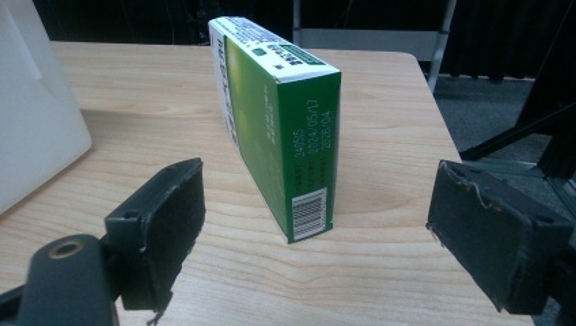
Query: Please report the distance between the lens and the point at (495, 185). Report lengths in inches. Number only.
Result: 3.0
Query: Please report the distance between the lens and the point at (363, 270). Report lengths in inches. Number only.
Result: 5.8
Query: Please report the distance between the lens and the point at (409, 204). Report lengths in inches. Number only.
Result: 7.3
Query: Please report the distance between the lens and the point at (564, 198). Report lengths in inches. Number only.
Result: 39.7
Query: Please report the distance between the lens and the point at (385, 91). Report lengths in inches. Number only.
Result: 13.0
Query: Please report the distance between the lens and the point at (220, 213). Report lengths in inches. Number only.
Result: 7.2
